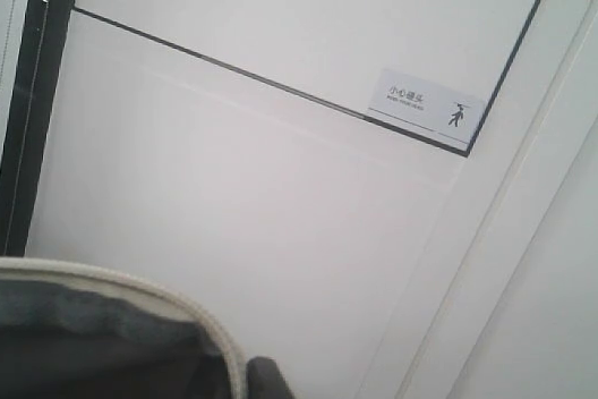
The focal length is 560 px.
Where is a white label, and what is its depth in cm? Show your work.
Position in the image: (419, 107)
Edge pixels: (374, 90), (475, 126)
Span in pixels = √((475 - 374)² + (126 - 90)²) = 107 px
True span ≈ 13.5 cm
Distance from the camera = focal length · true span / span in pixels = 560 · 13.5 / 107 = 70.7 cm
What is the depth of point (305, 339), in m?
0.864
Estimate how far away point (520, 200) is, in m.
0.713
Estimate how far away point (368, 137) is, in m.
0.757
